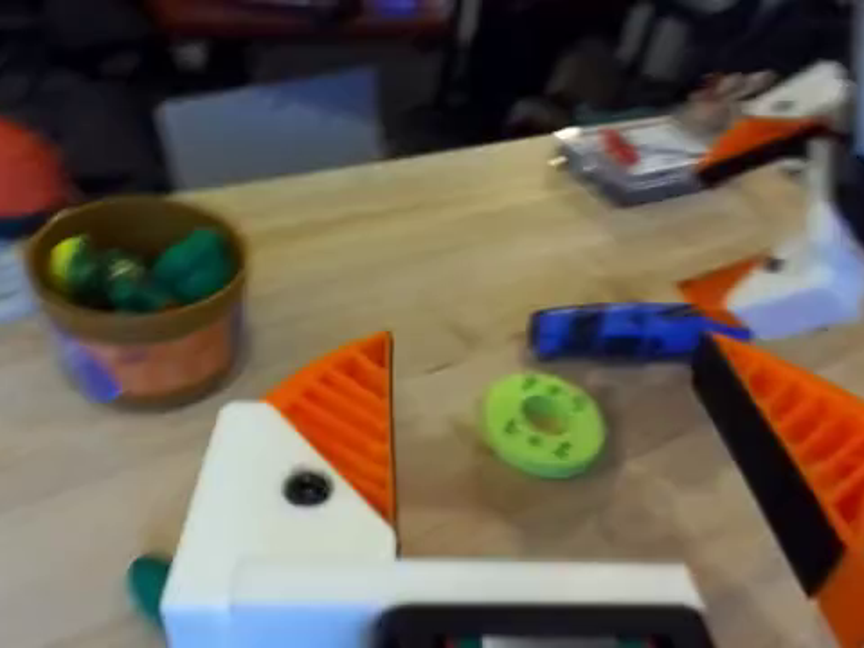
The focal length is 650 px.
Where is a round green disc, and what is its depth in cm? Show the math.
Location: (542, 414)
Edge pixels: (487, 397), (598, 453)
Size in the image = √((598 − 487)² + (453 − 397)²) = 124 px
True size ≈ 8.6 cm
Depth = focal length × true size ÷ size in the image = 650 × 8.6 ÷ 124 = 45.1 cm
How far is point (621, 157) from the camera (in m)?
0.78
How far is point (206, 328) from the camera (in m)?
0.41
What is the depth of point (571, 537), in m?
0.43
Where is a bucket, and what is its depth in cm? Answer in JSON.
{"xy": [150, 359], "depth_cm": 41.0}
